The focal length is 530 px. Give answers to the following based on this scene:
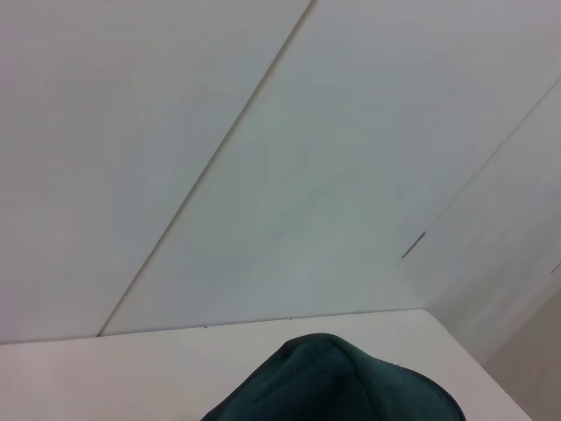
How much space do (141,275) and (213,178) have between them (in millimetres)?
97

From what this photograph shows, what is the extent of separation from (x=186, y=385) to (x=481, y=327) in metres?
0.991

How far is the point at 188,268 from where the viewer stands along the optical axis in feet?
1.412

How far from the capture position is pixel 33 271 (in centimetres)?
33.9

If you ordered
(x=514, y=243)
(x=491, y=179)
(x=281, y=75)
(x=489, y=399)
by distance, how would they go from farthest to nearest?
(x=514, y=243) → (x=489, y=399) → (x=491, y=179) → (x=281, y=75)

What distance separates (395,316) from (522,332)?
36.49 inches

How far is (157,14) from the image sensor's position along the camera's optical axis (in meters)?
0.265

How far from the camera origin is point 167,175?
13.58 inches

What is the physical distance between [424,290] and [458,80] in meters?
0.442

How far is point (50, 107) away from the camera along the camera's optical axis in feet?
0.881

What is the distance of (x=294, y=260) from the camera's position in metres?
0.521

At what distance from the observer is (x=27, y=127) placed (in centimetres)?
26.9

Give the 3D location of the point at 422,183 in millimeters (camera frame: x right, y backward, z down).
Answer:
(153, -559, -30)

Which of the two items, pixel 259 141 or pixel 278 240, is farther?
pixel 278 240

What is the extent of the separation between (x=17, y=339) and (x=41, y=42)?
22.3cm

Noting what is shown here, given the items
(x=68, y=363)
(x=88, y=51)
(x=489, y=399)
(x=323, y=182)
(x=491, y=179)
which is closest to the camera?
(x=88, y=51)

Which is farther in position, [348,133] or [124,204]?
[348,133]

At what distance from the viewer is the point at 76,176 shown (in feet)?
1.004

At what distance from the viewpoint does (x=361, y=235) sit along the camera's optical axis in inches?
22.29

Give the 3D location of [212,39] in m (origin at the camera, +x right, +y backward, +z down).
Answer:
(-0.034, -0.292, -0.095)

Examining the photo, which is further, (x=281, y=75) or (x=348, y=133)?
(x=348, y=133)

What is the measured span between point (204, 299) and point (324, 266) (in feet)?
0.488

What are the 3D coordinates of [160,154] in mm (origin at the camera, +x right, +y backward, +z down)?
(-70, -329, -36)
